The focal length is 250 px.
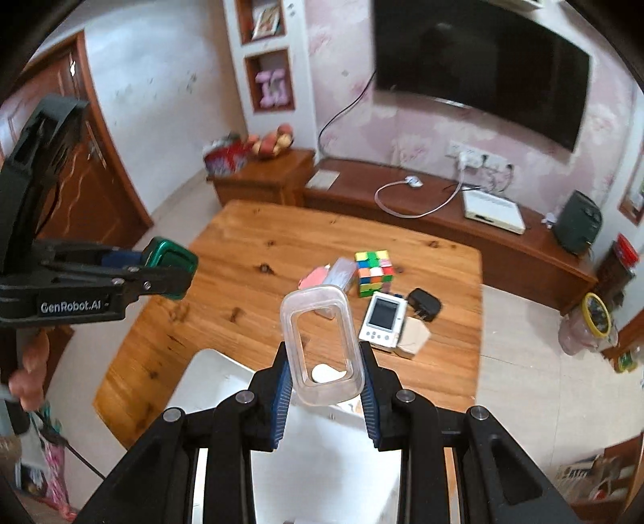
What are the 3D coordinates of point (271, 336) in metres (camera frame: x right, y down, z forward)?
(-0.086, 0.081, 0.380)

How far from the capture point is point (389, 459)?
0.257 m

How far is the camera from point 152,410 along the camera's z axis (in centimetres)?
30.1

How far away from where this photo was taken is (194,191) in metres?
1.992

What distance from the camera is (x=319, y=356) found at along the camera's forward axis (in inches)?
14.02

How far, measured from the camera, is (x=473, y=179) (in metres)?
1.078

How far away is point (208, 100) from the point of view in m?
1.706

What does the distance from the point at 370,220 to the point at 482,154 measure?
2.314 ft

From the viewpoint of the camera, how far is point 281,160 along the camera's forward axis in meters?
1.140

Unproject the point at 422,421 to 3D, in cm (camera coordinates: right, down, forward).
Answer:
(2.9, 4.0, 6.2)

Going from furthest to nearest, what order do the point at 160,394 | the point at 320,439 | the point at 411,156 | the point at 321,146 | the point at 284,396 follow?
the point at 321,146 → the point at 411,156 → the point at 160,394 → the point at 320,439 → the point at 284,396

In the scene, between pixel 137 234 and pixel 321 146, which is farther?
pixel 137 234

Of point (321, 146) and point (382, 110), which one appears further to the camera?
point (321, 146)

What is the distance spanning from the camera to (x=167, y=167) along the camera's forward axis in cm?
169.4

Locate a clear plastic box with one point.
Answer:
[322, 350]

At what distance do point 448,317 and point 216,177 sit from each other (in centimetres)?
120.6

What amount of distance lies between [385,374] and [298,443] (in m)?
0.264

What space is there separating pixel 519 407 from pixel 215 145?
6.124ft
